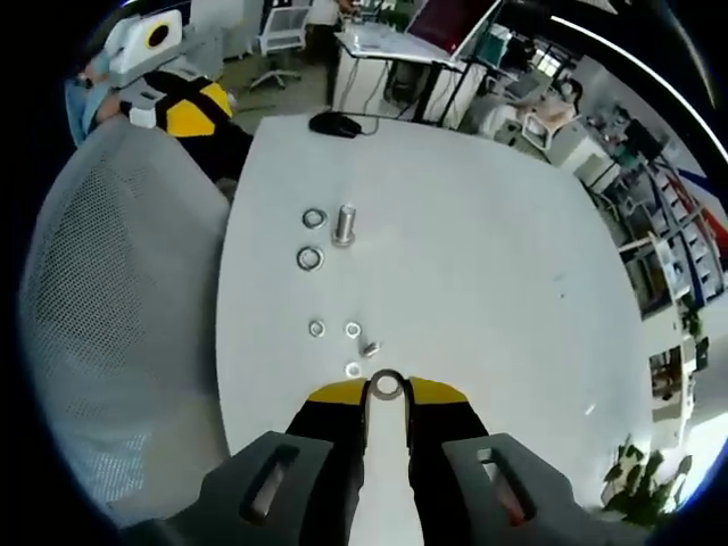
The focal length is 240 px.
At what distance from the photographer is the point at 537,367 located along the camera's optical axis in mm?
309

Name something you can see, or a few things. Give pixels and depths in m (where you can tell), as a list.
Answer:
- washer [388,385]
- white table [479,251]: 0.377 m
- threaded stud [344,224]: 0.284 m

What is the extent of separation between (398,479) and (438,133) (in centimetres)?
69.2

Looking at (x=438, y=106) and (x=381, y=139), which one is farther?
(x=438, y=106)

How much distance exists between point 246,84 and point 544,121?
323.5 centimetres

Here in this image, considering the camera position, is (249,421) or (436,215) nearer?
(249,421)

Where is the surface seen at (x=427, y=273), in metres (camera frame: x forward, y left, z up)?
(0.334, -0.067, -0.002)

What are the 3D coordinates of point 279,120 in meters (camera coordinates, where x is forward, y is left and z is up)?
(0.431, 0.225, 0.343)

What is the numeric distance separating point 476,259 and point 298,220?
279 millimetres

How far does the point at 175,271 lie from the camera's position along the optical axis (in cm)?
21.3

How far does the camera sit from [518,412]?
0.889 ft

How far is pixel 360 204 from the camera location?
1.189 feet

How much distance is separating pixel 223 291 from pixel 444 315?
290mm

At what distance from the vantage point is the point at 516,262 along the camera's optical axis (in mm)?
392

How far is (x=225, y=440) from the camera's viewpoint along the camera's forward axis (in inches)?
7.84

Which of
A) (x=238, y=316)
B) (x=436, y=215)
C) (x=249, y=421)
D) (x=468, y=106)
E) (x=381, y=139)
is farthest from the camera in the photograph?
(x=468, y=106)

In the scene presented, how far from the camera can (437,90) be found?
5.059 ft

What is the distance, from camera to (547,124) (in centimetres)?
139.9
